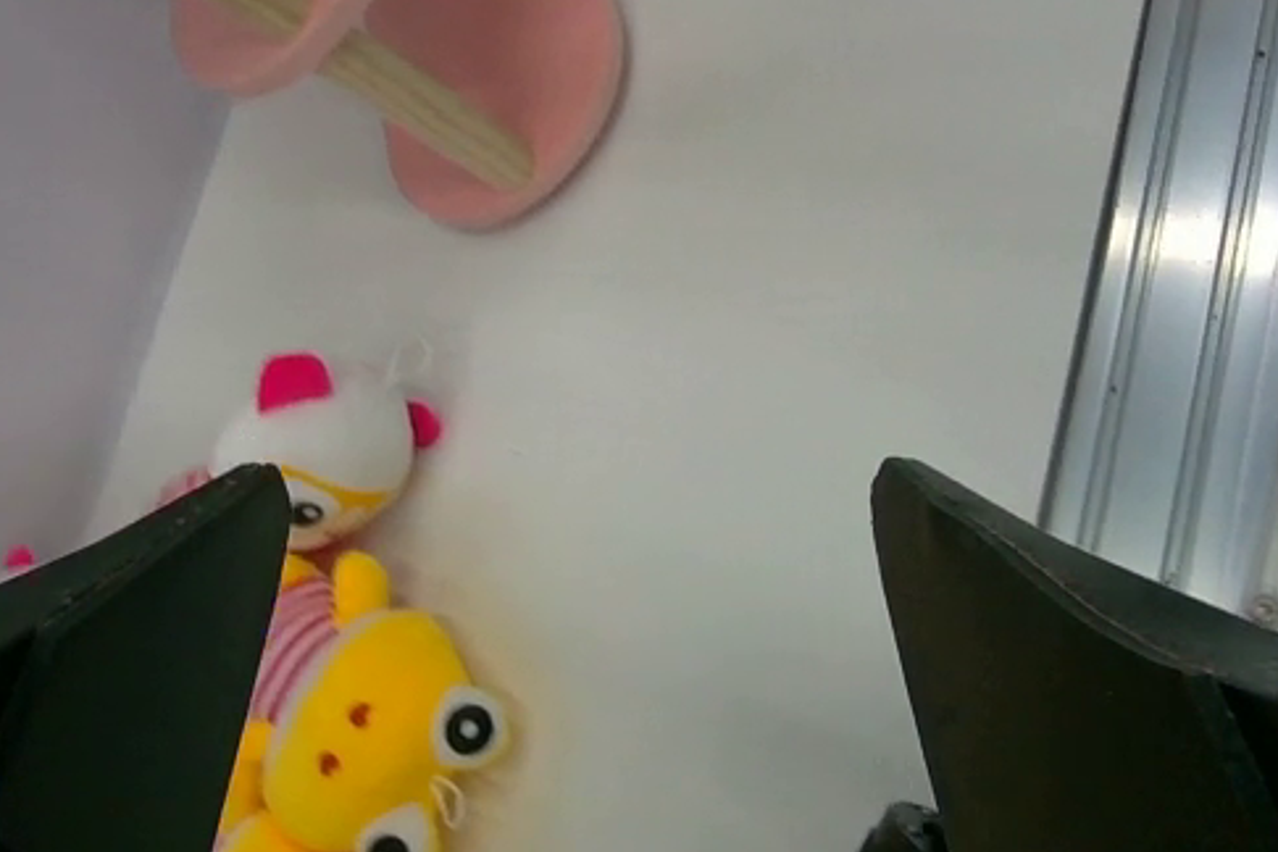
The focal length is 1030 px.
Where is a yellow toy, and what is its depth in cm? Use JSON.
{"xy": [372, 698], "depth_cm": 48.4}
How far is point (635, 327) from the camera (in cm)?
54.9
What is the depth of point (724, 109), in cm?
55.4
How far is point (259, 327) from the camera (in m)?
0.76
